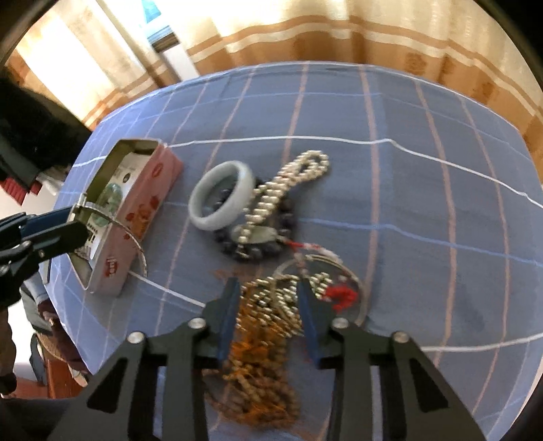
the point at <261, 274> camera depth (millimeters): 167
distance the point at <326, 248> to the point at <221, 382> (millimeters): 145
the point at <388, 256>-the point at <323, 350> closer to camera: point at <323, 350>
